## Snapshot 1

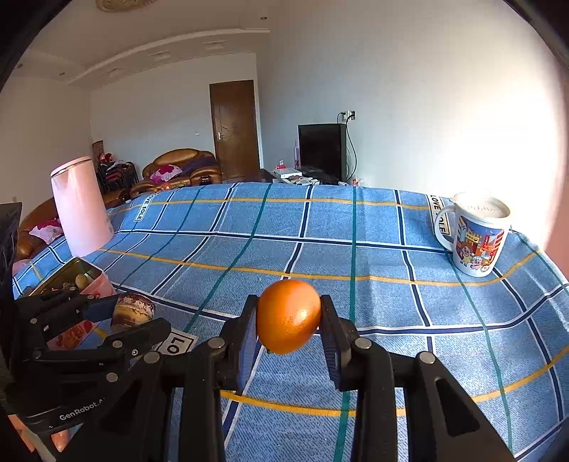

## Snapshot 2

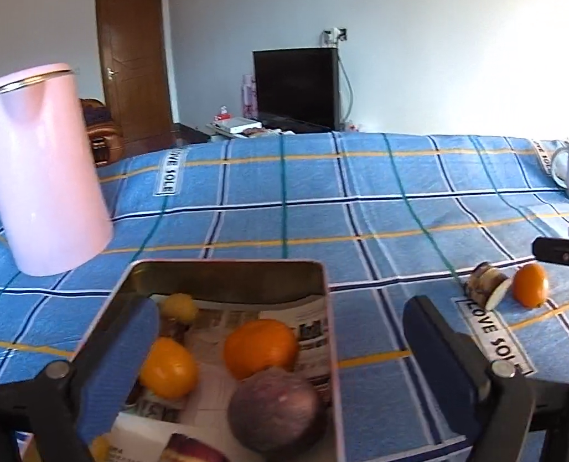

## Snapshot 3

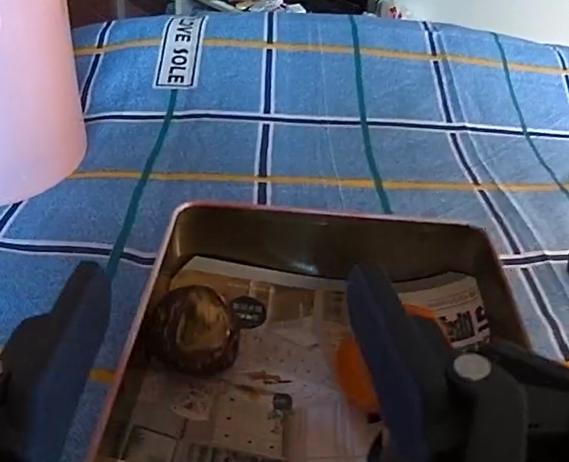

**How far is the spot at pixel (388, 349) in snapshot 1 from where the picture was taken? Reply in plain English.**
The camera sees the spot at pixel (388, 349) in snapshot 1 at a depth of 0.154 meters.

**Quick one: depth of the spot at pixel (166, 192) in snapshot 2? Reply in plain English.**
From where the picture was taken, the spot at pixel (166, 192) in snapshot 2 is about 0.428 meters away.

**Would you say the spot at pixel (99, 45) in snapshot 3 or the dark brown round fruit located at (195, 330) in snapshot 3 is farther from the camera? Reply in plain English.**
Between the dark brown round fruit located at (195, 330) in snapshot 3 and the spot at pixel (99, 45) in snapshot 3, the one that lies farther from the camera is the spot at pixel (99, 45) in snapshot 3.

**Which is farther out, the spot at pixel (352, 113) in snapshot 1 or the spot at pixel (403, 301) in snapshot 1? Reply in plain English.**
Checking the spot at pixel (352, 113) in snapshot 1 against the spot at pixel (403, 301) in snapshot 1, the farther from the camera turns out to be the spot at pixel (352, 113) in snapshot 1.

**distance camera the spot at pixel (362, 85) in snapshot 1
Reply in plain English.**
The distance from the camera to the spot at pixel (362, 85) in snapshot 1 comes out to 1.162 meters.

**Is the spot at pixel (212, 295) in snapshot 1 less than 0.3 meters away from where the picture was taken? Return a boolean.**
True

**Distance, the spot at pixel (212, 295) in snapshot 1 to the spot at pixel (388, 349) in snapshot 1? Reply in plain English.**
The distance separating the spot at pixel (212, 295) in snapshot 1 and the spot at pixel (388, 349) in snapshot 1 is roughly 0.191 meters.

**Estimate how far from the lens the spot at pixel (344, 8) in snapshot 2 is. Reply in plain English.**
The camera is separated from the spot at pixel (344, 8) in snapshot 2 by 1.467 meters.

